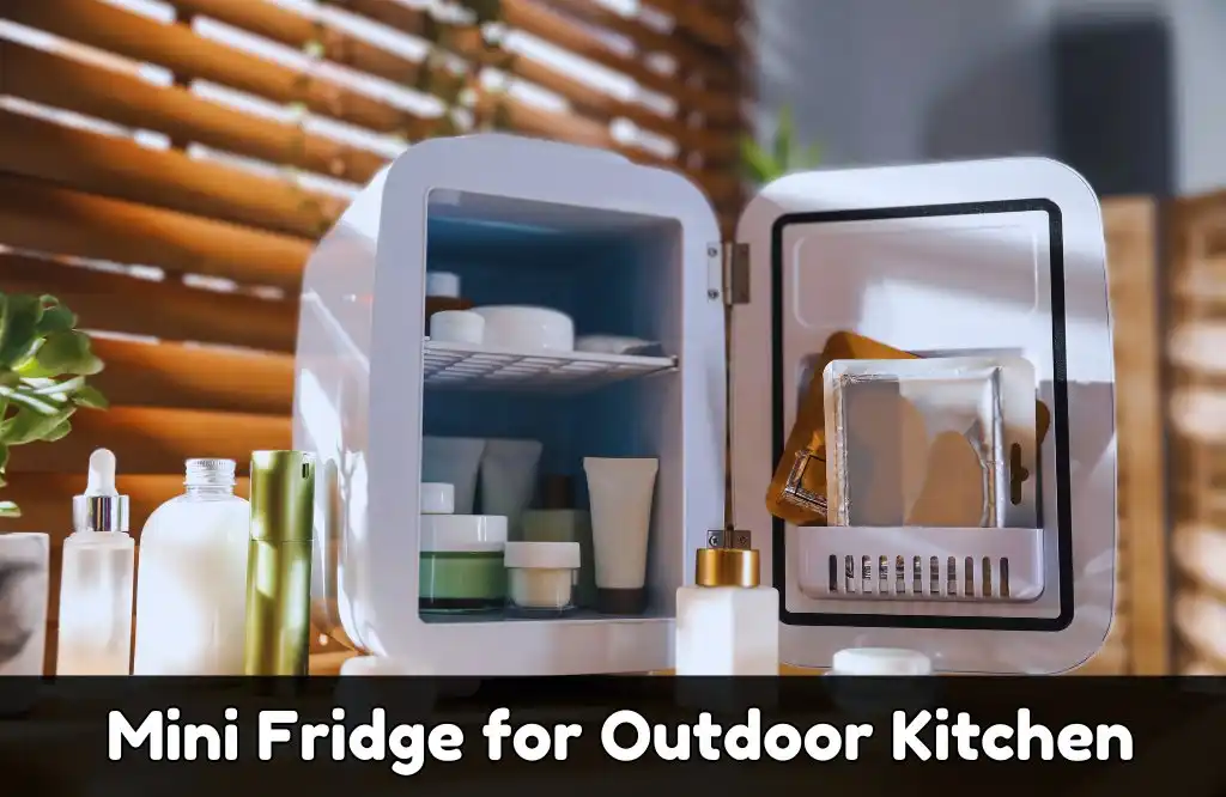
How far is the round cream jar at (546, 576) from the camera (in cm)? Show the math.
Opposite edges: (504, 565), (580, 565)
True size ~ 4.9 cm
Size in the image = 580 - 504 = 76 px
Focal length ~ 1100 px
Distance = focal length * true size / size in the image = 1100 * 4.9 / 76 = 70.9 cm
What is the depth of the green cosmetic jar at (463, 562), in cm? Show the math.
Opposite edges: (463, 515), (463, 609)
True size ~ 6.1 cm
Size in the image = 609 - 515 = 94 px
Distance = focal length * true size / size in the image = 1100 * 6.1 / 94 = 71.4 cm
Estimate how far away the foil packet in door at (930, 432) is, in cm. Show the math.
Opposite edges: (824, 444), (1037, 444)
True size ~ 13.3 cm
Size in the image = 1037 - 824 = 213 px
Distance = focal length * true size / size in the image = 1100 * 13.3 / 213 = 68.7 cm
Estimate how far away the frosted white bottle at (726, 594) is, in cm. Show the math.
Opposite edges: (726, 530), (726, 675)
True size ~ 8.4 cm
Size in the image = 675 - 530 = 145 px
Distance = focal length * true size / size in the image = 1100 * 8.4 / 145 = 63.7 cm
